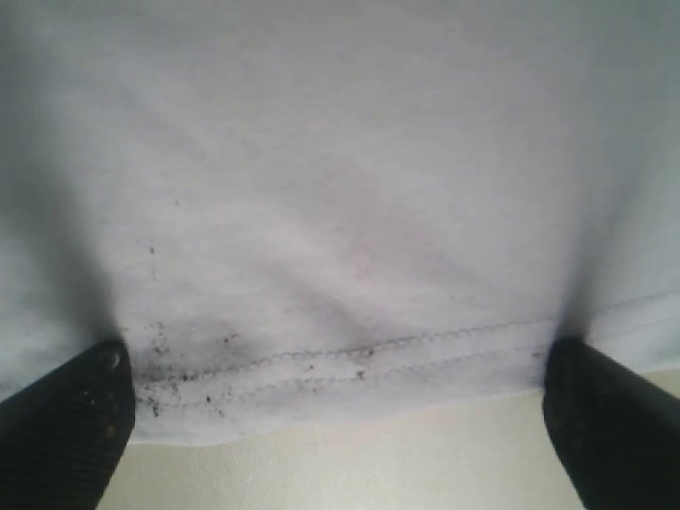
Operator: I need the distance from the fingertips to the stitched hem at <351, 353>. [meters]
Robot: 0.006m
